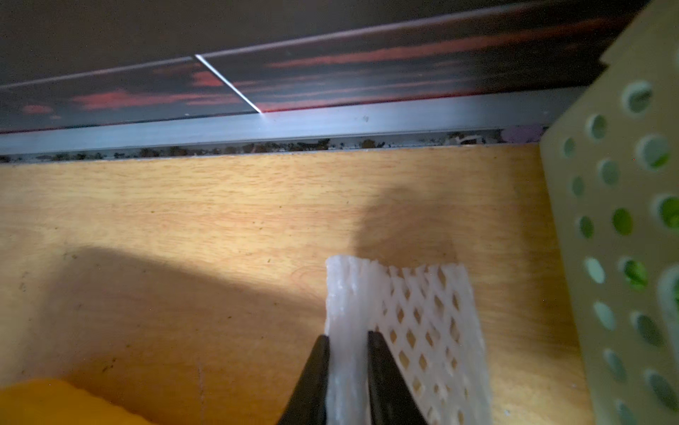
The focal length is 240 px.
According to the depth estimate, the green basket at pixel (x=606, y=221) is 76 mm from the camera.
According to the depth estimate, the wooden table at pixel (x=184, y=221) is 154 mm from the camera.
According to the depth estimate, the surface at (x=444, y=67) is 117 mm from the camera.
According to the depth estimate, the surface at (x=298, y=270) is 131 mm from the camera.
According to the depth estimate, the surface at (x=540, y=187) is 108 mm from the camera.
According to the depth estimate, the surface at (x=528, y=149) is 112 mm from the camera.
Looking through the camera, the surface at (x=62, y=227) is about 177 mm away.
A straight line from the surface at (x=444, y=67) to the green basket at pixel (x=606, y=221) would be 87 mm long.
